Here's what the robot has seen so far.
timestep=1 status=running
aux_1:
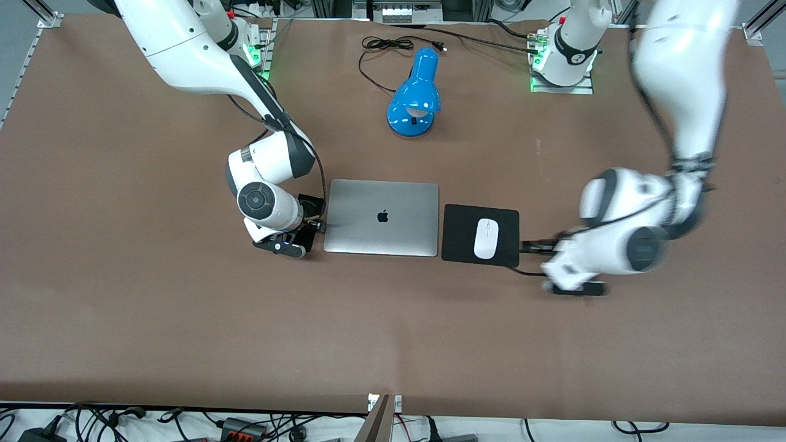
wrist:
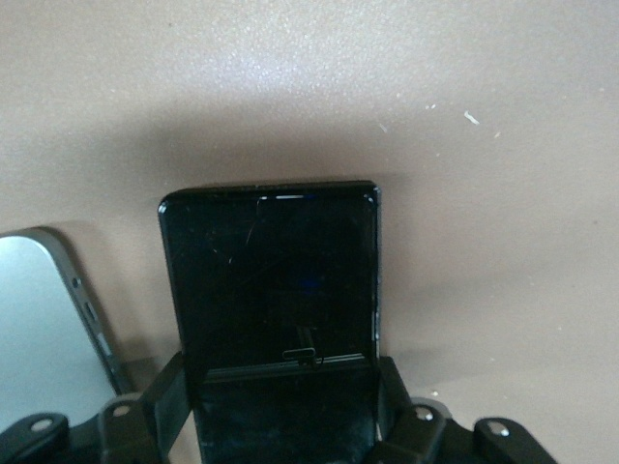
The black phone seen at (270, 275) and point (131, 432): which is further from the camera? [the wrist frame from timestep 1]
black phone seen at (270, 275)
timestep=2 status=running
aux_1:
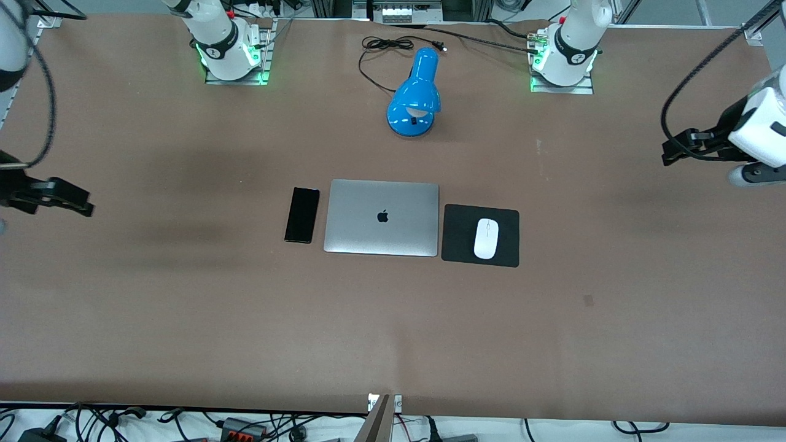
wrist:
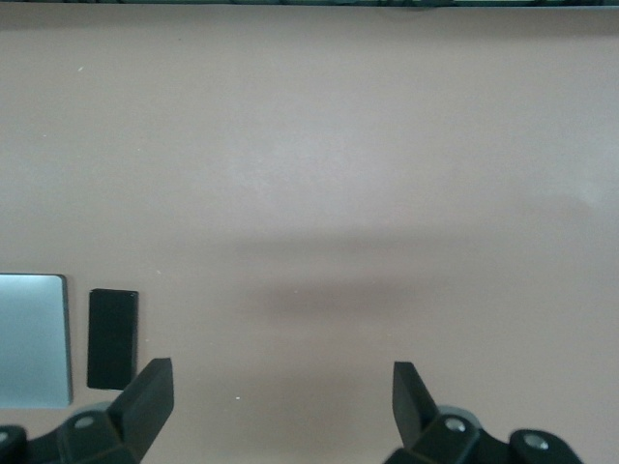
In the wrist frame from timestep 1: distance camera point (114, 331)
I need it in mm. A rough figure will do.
142
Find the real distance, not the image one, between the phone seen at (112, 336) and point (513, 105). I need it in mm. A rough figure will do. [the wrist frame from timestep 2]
697
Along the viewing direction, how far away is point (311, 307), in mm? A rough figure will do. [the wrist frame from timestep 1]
130
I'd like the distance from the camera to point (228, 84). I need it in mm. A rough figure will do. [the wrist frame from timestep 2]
545
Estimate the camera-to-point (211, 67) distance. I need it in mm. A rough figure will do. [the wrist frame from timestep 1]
114
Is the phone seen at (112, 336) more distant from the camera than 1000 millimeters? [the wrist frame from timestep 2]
no
